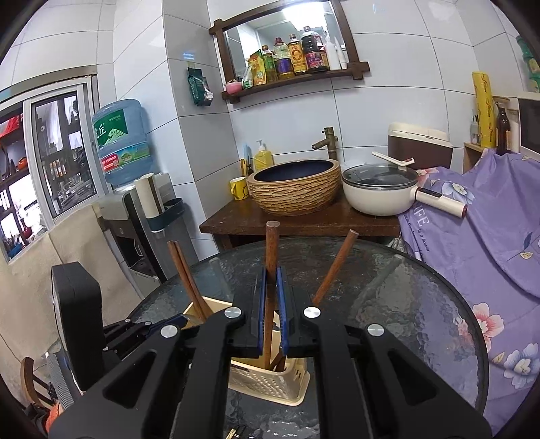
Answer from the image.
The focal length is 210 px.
[request] What's farther from the viewpoint: the caddy at (x=270, y=381) or point (x=126, y=72)?
[reply] point (x=126, y=72)
[request] At what distance from the camera does point (x=340, y=245) appear?
[reply] roughly 55.3 centimeters
[request] Out of point (x=287, y=394) and point (x=156, y=201), which one is the farther away?
[reply] point (x=156, y=201)
[request] How much larger is the depth of point (x=241, y=151) than that of point (x=104, y=231)?
[reply] roughly 31.2 centimeters
[request] Please report the distance between the lens and point (x=285, y=292).
[reply] roughly 9.3 centimeters
